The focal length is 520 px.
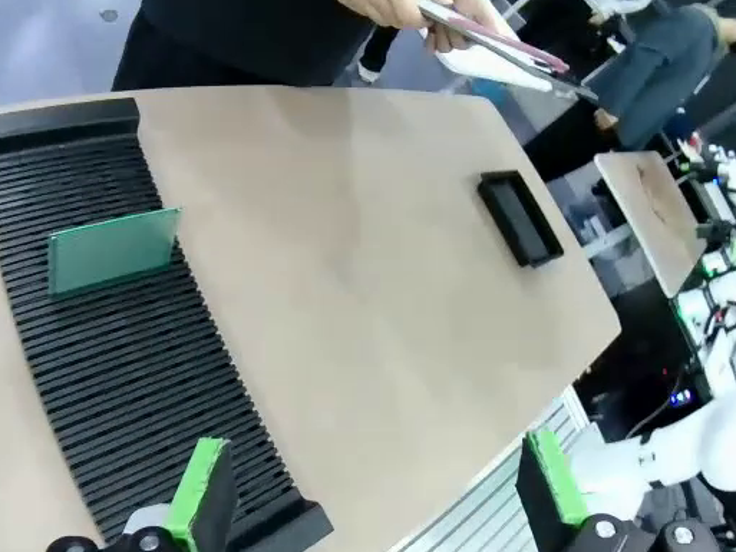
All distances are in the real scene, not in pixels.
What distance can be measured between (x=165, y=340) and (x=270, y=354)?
11.7cm

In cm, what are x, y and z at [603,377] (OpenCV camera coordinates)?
(111.4, 47.4, 226.1)

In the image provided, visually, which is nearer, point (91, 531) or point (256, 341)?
point (91, 531)

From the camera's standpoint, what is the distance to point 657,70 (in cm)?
161.7

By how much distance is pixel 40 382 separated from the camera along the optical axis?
0.355m

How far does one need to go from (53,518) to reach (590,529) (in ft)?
1.295

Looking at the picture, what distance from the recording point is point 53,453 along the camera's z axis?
342mm

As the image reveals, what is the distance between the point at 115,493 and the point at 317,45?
0.614 m

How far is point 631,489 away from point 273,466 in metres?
0.743

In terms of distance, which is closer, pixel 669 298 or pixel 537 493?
pixel 537 493

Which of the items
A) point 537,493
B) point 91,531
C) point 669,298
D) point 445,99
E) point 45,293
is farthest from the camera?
point 669,298

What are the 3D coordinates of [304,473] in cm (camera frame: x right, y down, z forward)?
(-6.2, 19.2, 47.9)

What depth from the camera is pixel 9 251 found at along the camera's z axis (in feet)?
1.243

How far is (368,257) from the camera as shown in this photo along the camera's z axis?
2.174 ft

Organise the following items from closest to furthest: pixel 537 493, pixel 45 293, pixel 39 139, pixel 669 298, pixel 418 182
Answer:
pixel 537 493 < pixel 45 293 < pixel 39 139 < pixel 418 182 < pixel 669 298

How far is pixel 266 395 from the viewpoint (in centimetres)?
49.4

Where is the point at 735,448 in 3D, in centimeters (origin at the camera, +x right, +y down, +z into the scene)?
(58.9, 26.9, 65.4)

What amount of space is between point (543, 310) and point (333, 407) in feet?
1.552

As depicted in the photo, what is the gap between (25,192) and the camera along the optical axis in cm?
40.8

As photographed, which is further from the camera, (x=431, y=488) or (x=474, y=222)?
(x=474, y=222)

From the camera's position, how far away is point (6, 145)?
1.314 feet

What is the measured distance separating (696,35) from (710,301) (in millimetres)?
1006

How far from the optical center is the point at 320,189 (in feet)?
2.192
